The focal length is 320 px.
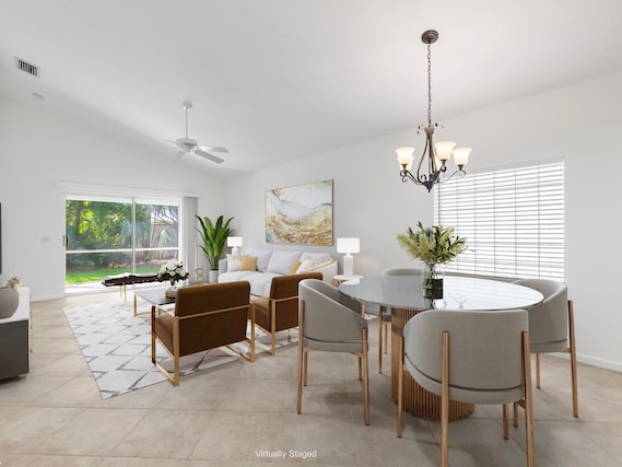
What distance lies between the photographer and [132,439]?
1.86 meters

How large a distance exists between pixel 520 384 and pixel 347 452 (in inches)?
38.1

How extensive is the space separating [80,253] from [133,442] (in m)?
5.64

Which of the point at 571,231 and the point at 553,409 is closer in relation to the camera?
the point at 553,409

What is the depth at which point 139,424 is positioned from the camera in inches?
78.8

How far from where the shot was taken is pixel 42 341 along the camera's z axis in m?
3.52

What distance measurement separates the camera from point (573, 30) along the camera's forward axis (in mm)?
2316

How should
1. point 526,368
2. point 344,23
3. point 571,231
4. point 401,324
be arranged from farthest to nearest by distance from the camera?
point 571,231
point 344,23
point 401,324
point 526,368

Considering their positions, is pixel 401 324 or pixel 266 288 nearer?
pixel 401 324

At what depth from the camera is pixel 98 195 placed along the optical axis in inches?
244

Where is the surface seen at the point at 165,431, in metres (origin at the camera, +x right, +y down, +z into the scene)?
(-0.90, 1.22, 1.94)

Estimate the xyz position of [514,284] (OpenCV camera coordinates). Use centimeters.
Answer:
(156, 40, 246)

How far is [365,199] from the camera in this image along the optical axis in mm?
4729

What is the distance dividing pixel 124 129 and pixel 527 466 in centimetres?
676

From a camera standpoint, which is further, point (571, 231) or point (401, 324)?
point (571, 231)

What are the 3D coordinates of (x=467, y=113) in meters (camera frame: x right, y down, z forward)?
(1.78, -1.37, 3.63)

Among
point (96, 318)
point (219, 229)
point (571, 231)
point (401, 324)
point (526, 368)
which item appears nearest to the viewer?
point (526, 368)

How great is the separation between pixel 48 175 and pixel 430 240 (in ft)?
21.5

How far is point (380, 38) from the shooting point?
8.55 ft

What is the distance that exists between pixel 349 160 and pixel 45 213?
17.7ft

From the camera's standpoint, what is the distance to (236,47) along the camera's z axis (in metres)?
3.01

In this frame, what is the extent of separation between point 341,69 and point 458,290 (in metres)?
2.31

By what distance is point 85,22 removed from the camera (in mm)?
3067
